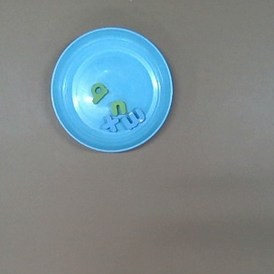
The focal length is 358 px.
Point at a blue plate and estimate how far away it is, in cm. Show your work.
Location: (91, 65)
Edges: (111, 27), (111, 152)
Size in pixels = 152 − 27 = 125 px
Real size ≈ 20.0 cm
Distance = focal length × real size / size in pixels = 358 × 20.0 / 125 = 57.3 cm
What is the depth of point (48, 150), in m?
0.619
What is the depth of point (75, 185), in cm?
62.9
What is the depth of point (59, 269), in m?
0.652
